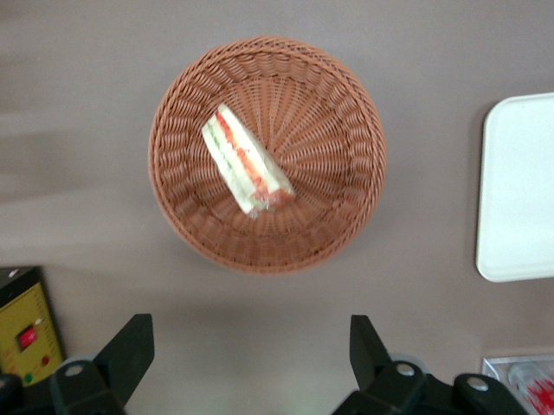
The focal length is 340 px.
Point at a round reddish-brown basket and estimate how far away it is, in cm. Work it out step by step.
Position in the image: (346, 233)
Edges: (149, 155), (384, 155)
Apparent size = 384 - 149 = 235 px
Actual size ≈ 28.8 cm
Depth = focal length · actual size / apparent size = 340 · 28.8 / 235 = 41.7 cm
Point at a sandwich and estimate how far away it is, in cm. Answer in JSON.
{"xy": [245, 162], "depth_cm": 36.8}
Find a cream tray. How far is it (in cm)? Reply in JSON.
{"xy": [519, 189], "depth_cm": 47.4}
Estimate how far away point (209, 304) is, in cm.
53.2
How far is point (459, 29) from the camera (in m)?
0.421
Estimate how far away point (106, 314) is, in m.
0.538
